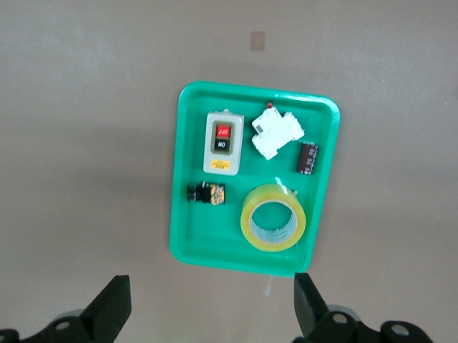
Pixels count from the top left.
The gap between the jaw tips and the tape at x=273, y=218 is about 372 mm.
